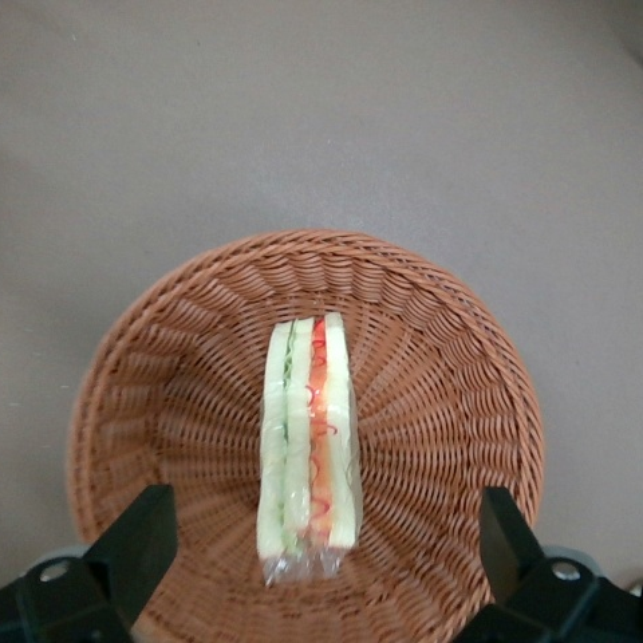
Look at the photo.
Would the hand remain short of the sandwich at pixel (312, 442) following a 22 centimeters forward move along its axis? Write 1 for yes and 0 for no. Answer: 0
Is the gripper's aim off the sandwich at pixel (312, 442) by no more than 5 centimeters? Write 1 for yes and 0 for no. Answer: 1
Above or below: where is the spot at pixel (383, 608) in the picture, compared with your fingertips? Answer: below
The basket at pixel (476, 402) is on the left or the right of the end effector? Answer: right
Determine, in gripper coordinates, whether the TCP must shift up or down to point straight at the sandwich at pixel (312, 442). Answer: down
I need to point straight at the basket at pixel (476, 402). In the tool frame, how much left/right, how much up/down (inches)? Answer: right 3.4 inches; down 1.2 inches
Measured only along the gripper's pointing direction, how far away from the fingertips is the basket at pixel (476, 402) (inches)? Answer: 7.6 inches
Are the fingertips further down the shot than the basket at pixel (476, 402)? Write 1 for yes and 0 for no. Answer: 1
